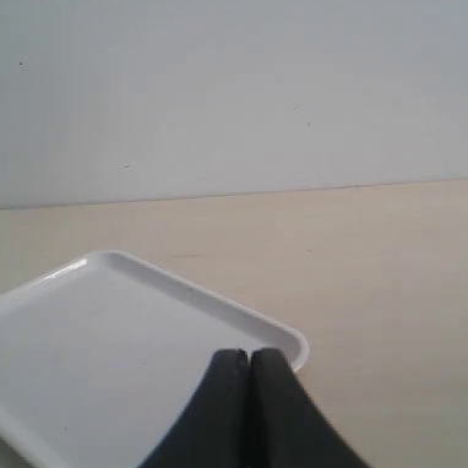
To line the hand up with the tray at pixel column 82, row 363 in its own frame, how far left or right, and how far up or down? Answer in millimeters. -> Move 118 mm to the left and 179 mm down.
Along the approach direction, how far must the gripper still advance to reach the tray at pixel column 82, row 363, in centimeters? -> 28.8 cm in the pointing direction.
